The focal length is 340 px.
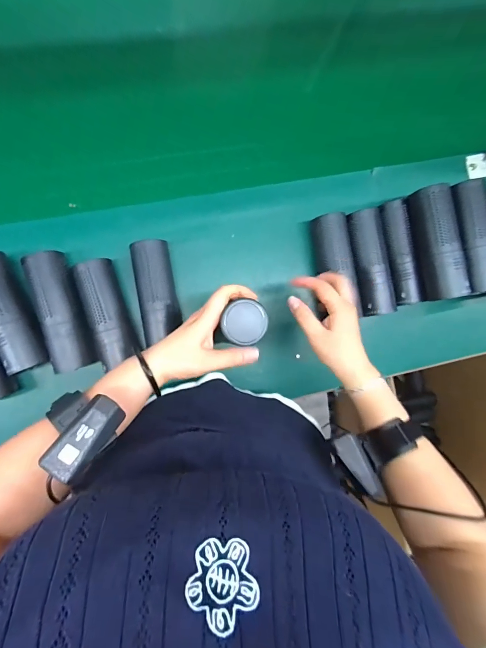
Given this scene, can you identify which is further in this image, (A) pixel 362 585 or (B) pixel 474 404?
(B) pixel 474 404

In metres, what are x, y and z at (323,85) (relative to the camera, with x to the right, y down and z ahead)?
(0.145, -0.429, 0.608)

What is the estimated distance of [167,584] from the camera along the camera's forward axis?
15.6 cm

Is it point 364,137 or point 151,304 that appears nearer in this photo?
point 151,304

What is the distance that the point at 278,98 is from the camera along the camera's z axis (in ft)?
2.074

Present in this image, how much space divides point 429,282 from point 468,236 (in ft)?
0.275

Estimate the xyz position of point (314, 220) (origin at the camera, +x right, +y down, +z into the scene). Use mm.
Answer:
(109, -158, 517)

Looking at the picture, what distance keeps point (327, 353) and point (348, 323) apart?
0.141 feet

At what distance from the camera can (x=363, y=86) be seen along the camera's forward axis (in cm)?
59.2

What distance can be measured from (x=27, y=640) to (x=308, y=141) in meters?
0.737

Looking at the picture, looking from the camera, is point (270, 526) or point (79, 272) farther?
point (79, 272)

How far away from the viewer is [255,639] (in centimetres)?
14.9

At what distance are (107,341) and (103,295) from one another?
6.3cm

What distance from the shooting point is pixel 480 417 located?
3.460 ft

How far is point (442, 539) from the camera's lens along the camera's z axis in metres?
0.316

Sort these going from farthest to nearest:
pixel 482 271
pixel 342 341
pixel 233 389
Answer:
pixel 482 271
pixel 233 389
pixel 342 341

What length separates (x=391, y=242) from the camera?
0.526 m

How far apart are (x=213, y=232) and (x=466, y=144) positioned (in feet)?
1.470

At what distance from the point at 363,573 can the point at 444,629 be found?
0.045 meters

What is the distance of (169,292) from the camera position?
19.10 inches

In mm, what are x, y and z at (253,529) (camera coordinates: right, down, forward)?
(6, 110, 182)

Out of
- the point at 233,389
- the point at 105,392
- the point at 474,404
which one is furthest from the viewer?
the point at 474,404

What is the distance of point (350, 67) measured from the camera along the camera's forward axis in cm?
58.7
